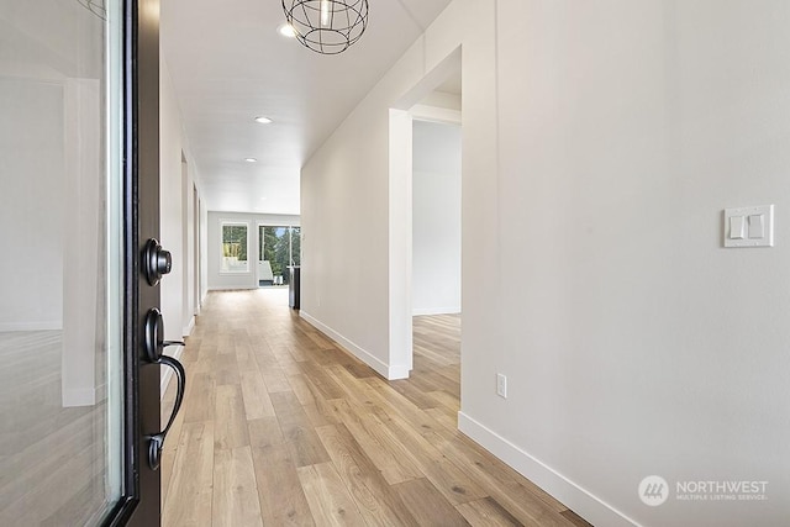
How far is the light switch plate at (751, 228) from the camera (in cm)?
104.6
